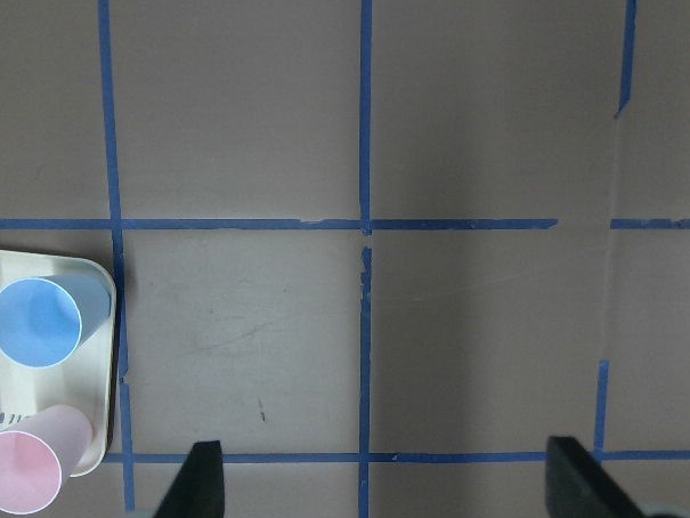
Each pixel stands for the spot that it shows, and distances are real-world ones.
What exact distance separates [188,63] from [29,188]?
0.635ft

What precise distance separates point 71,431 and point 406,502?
0.34m

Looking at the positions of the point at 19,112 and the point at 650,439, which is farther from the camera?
the point at 650,439

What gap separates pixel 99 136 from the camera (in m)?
0.49

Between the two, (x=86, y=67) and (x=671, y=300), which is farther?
(x=671, y=300)

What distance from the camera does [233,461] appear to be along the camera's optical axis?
21.26 inches

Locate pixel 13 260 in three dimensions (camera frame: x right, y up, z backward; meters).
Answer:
(-0.319, -0.002, -0.506)

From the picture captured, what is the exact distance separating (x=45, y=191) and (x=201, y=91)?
17.7cm

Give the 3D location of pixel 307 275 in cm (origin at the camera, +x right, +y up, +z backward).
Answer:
(-3.7, -1.6, -51.6)

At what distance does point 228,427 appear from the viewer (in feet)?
1.76

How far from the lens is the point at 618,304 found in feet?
1.73

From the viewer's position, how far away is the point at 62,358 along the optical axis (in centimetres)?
43.7

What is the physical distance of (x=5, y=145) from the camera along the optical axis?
0.49 m

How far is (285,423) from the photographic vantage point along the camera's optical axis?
53.6cm

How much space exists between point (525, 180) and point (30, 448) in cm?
53.1

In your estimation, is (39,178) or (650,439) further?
(650,439)

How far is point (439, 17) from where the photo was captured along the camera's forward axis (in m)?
0.49

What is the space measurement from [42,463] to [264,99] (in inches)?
15.73

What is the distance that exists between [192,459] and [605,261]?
48.8cm

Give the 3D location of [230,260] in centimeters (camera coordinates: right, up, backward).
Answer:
(-11.1, -0.2, -51.3)

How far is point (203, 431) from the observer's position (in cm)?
53.5
